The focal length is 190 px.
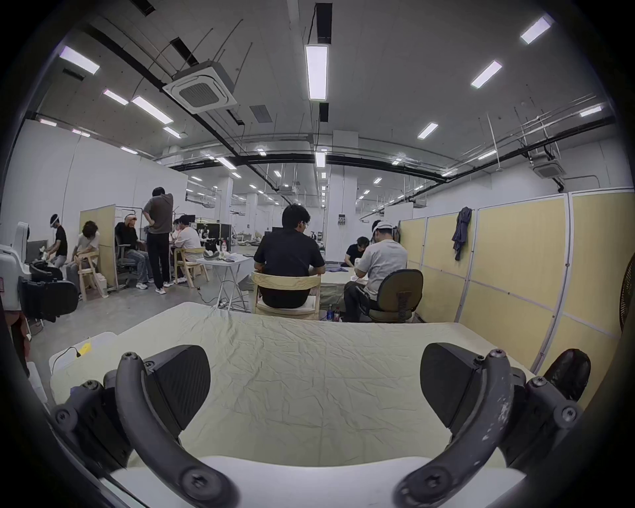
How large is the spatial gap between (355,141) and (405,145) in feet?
7.515

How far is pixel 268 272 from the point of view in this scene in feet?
4.371

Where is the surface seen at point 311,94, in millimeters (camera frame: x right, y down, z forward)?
(-101, -2630, 2342)

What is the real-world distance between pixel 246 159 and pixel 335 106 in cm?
357.1

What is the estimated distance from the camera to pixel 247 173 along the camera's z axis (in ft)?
24.559

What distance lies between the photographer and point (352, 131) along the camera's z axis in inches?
245.98

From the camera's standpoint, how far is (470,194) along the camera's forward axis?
17.807 feet

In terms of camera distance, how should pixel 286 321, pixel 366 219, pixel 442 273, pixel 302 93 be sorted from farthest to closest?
pixel 366 219 > pixel 302 93 > pixel 442 273 > pixel 286 321

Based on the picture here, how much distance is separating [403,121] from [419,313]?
6.282 meters

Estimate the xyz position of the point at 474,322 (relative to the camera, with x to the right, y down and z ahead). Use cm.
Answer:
(133.6, 58.3, 116.0)

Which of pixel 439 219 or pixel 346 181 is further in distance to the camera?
pixel 346 181

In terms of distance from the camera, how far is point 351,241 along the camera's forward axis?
6.698 meters

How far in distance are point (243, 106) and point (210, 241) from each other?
4.796m

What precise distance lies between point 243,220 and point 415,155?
8.131 m

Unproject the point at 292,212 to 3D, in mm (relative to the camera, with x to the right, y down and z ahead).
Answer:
(-198, -330, 1430)

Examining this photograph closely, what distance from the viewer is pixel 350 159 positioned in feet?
19.098

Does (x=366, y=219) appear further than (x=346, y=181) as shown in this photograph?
Yes

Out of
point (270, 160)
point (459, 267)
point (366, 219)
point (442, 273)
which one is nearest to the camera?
point (459, 267)

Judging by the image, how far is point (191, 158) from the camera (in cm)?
589.4

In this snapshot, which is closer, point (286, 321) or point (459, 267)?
point (286, 321)

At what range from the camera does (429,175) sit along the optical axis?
5852 millimetres

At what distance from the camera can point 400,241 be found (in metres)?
3.123

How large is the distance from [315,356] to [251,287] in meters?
1.532
